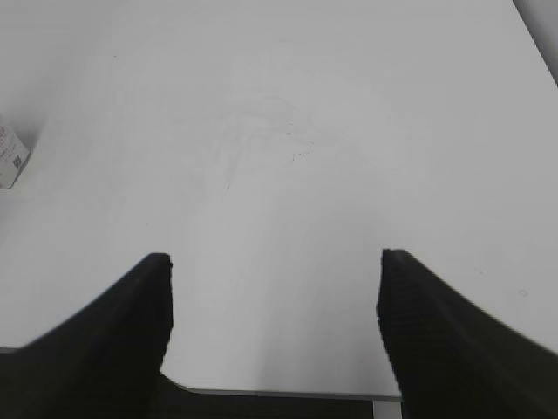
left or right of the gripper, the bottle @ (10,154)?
left

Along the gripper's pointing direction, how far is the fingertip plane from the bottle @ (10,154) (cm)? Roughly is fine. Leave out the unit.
32

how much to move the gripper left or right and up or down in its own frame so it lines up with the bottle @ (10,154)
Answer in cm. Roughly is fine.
left by 26 and down by 7

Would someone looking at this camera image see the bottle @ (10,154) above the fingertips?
yes

